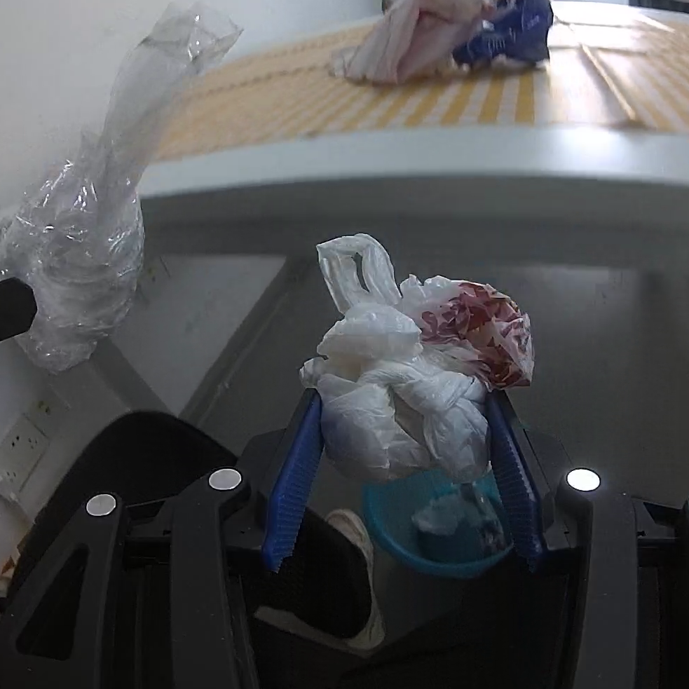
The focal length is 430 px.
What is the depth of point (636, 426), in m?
0.775
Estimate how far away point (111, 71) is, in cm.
62.4
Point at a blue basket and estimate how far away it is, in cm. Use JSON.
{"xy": [380, 501], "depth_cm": 57.0}
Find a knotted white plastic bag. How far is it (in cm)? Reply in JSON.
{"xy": [400, 397], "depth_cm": 10.5}
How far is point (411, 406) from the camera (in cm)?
10.3
